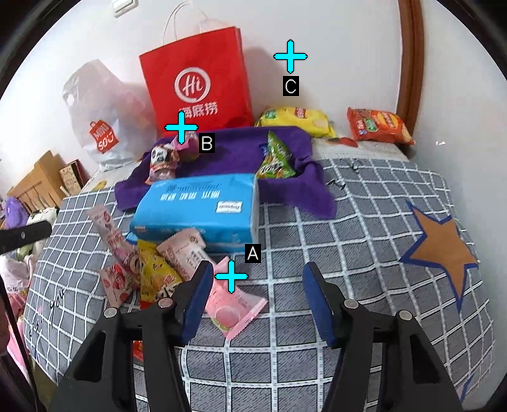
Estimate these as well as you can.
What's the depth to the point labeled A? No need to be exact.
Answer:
187 millimetres
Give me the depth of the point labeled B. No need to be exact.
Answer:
413 millimetres
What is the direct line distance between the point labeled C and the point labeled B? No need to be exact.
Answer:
335 millimetres
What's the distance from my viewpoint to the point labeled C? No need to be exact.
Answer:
371 millimetres
